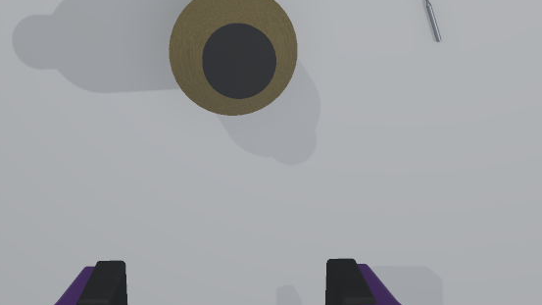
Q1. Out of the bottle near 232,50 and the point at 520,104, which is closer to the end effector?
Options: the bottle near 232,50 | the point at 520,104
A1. the bottle near 232,50

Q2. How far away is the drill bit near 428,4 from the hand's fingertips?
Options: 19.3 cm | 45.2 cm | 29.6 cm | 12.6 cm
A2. 29.6 cm

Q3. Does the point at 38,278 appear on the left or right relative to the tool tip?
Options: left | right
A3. left

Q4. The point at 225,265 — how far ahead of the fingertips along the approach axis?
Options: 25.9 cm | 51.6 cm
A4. 25.9 cm

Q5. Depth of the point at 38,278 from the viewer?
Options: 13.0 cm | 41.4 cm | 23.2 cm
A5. 41.4 cm

